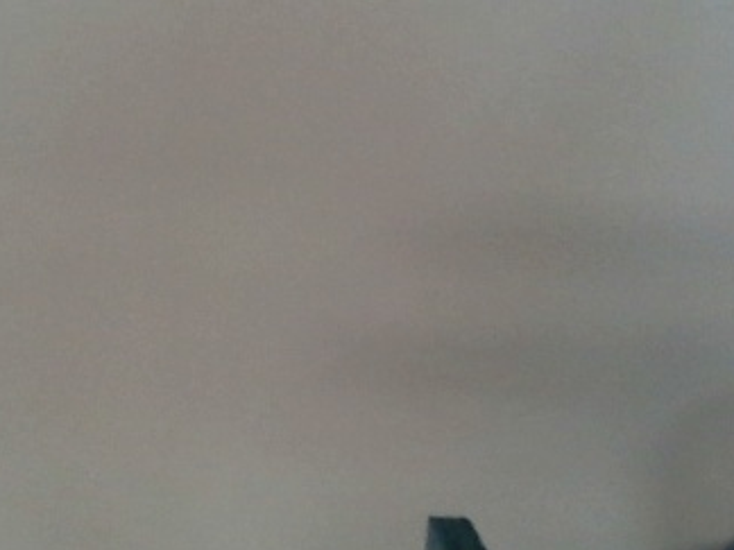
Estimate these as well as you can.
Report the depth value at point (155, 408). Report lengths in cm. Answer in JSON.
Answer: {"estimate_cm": 62.0}
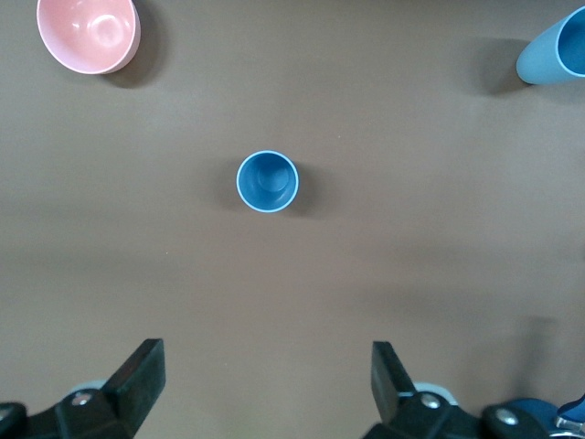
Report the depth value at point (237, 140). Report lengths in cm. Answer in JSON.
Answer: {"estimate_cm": 54.7}
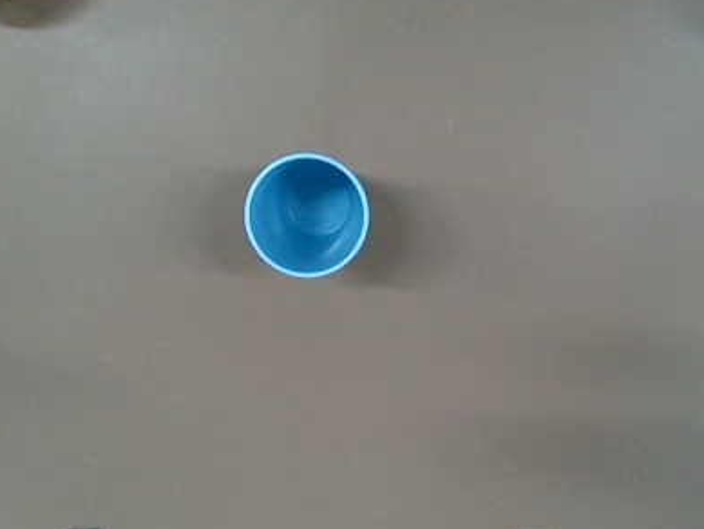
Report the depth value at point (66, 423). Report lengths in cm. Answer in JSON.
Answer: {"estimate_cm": 59.5}
